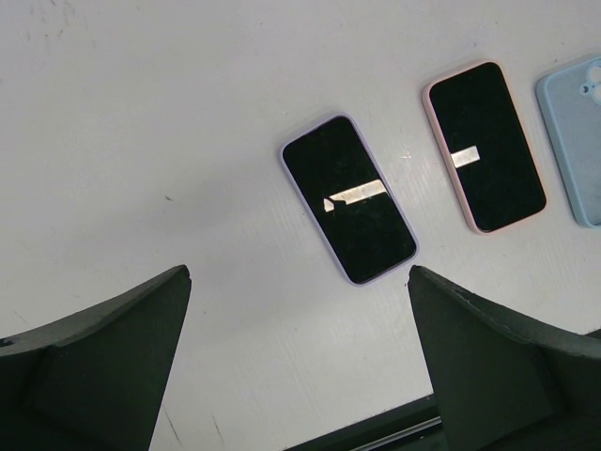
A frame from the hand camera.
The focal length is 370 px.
Q1. how far ahead of the gripper tips is the lilac-edged phone along its axis
A1. around 15.3 centimeters

